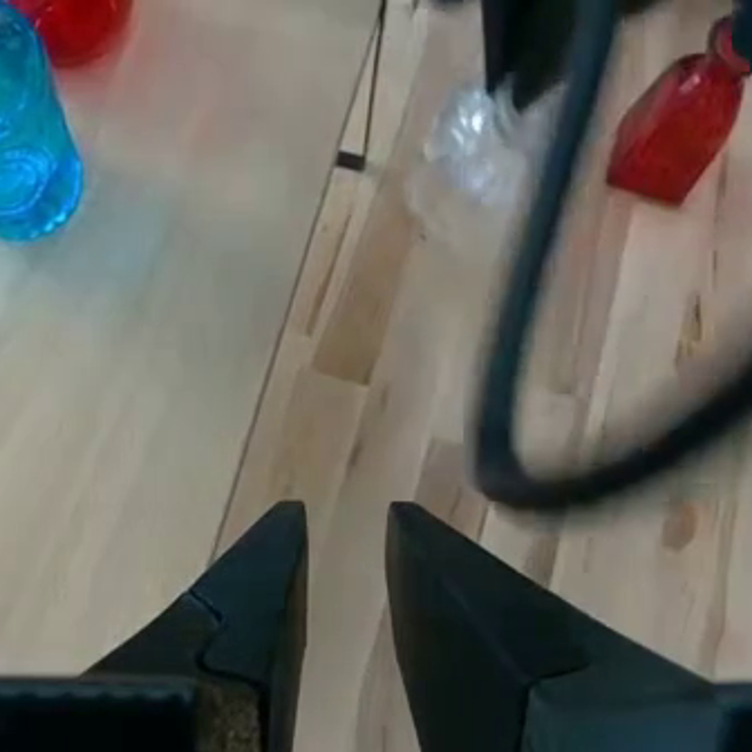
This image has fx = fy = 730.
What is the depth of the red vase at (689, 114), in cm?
43.5
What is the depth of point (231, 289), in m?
0.312
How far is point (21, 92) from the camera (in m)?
0.232
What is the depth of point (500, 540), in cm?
42.6
